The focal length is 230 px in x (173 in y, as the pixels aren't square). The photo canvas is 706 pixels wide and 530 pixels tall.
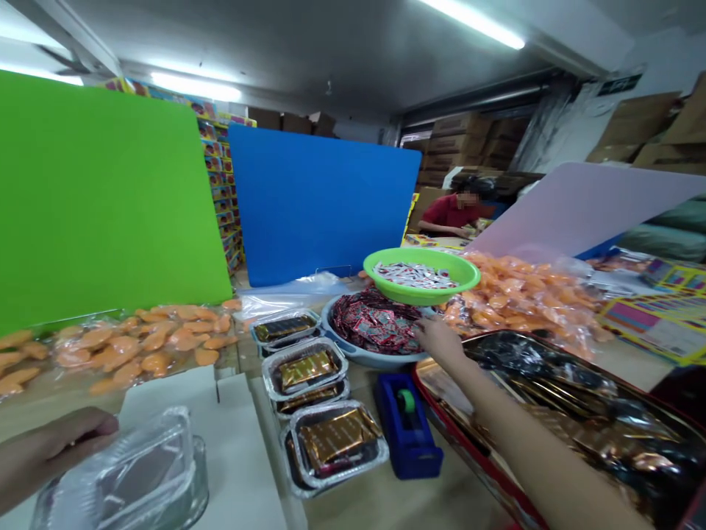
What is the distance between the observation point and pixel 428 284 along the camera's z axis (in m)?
0.656

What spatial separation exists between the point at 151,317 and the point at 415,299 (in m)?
0.664

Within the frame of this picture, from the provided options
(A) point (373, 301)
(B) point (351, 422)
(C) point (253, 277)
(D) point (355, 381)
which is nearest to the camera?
(B) point (351, 422)

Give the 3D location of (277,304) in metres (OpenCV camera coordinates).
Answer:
(-0.225, 0.155, 0.667)

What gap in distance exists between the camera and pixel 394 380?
0.413 metres

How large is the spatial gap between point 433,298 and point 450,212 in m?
1.648

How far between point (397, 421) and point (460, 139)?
153.28 inches

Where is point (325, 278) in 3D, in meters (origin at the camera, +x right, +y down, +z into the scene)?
(-0.107, 0.069, 0.879)

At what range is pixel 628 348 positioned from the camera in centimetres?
75.2

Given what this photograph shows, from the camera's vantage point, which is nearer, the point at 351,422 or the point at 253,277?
the point at 351,422

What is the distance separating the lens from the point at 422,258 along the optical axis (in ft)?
2.604

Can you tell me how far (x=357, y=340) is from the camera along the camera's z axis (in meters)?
0.505

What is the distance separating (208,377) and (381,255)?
1.994 feet

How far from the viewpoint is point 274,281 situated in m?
0.799

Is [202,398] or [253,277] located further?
[253,277]

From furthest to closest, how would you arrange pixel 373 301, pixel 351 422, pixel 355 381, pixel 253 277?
1. pixel 253 277
2. pixel 373 301
3. pixel 355 381
4. pixel 351 422

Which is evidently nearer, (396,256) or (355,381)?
(355,381)

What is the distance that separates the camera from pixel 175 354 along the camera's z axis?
461 millimetres

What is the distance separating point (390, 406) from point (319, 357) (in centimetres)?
15.1

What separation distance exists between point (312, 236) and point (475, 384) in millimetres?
653

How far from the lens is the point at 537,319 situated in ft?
2.334

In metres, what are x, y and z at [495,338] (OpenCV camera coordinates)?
(0.342, 0.237, 0.581)

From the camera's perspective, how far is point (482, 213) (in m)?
2.305
